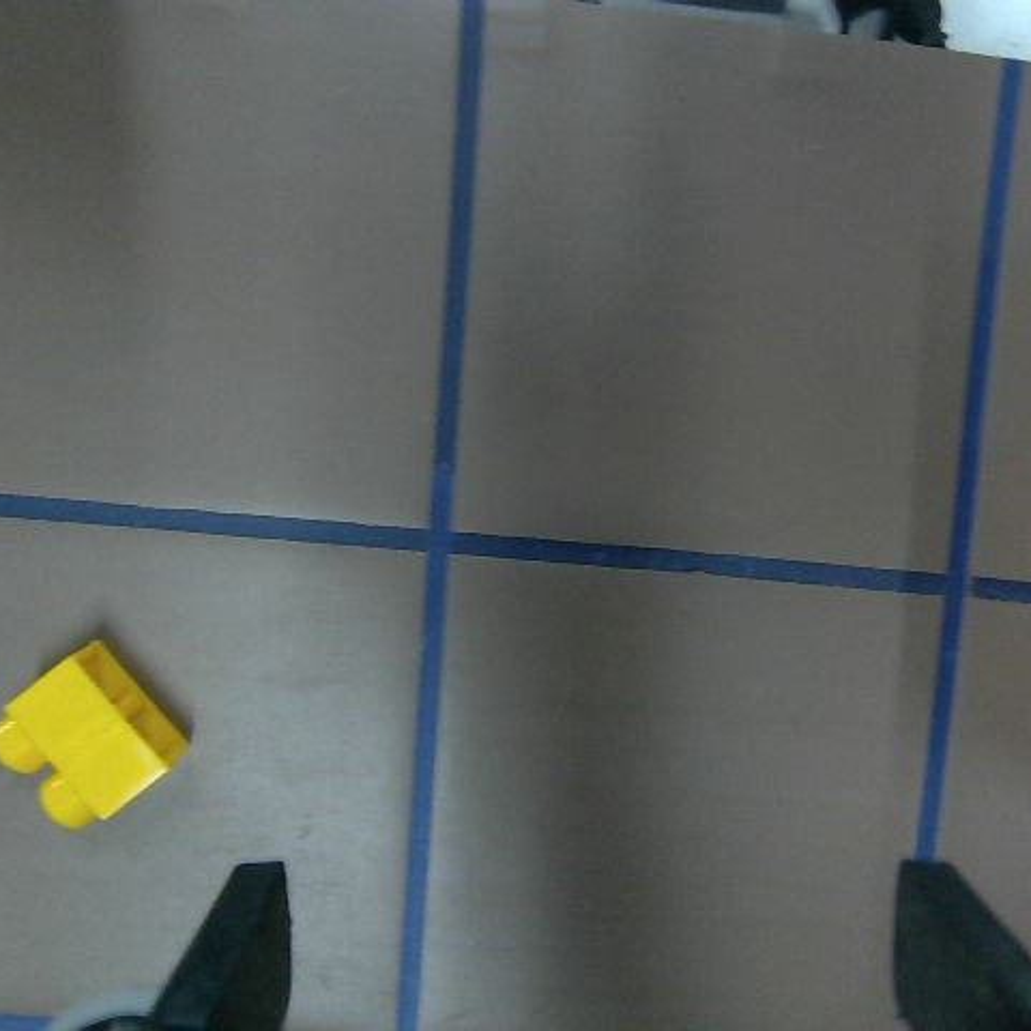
**Question:** Could you tell me the width of the yellow brick at 84,737?
**Answer:** Roughly 6.3 cm

**Question:** Guess how far the yellow brick at 84,737 is from the lens.
**Answer:** Roughly 41.6 cm

